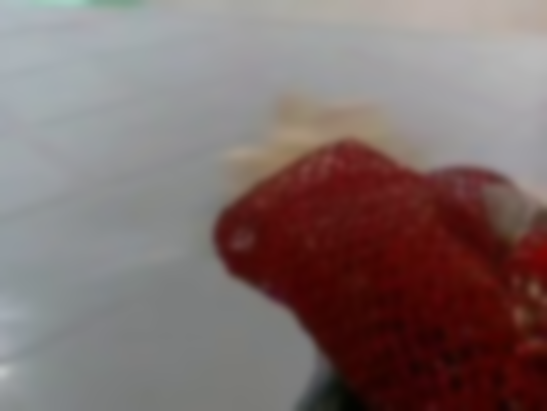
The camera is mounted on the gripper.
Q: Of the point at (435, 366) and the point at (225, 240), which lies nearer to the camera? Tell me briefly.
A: The nearer one is the point at (435, 366).
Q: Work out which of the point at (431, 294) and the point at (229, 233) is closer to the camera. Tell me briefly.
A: That would be the point at (431, 294).
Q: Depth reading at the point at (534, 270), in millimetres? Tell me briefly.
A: I'd estimate 70 millimetres.
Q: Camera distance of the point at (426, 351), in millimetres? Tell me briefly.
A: 61 millimetres.
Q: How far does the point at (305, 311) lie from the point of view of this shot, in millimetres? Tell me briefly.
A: Maybe 69 millimetres.
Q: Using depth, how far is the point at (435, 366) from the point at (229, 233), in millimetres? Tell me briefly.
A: Estimated: 29 millimetres.
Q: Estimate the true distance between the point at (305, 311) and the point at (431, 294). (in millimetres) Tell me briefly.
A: Roughly 12 millimetres in a straight line.
